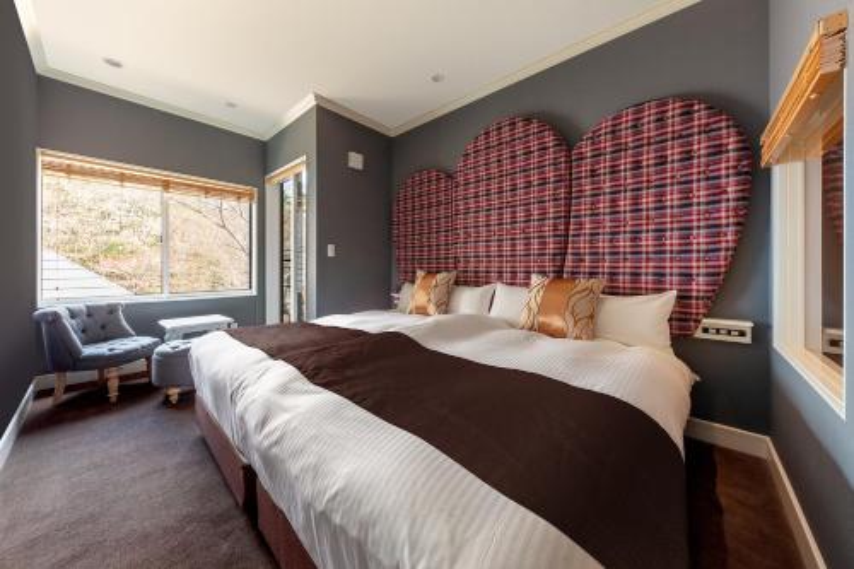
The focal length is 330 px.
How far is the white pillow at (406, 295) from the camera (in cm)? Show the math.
Endpoints: (408, 282), (401, 312)
Real size ≈ 31.7 cm
Size in the image = √((408 − 401)² + (312 − 282)²) = 31 px
Depth = focal length × real size / size in the image = 330 × 31.7 / 31 = 337.5 cm
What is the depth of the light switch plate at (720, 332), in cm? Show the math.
Endpoints: (697, 326), (752, 333)
Real size ≈ 32.0 cm
Size in the image = √((752 − 697)² + (333 − 326)²) = 55 px
Depth = focal length × real size / size in the image = 330 × 32.0 / 55 = 192.0 cm
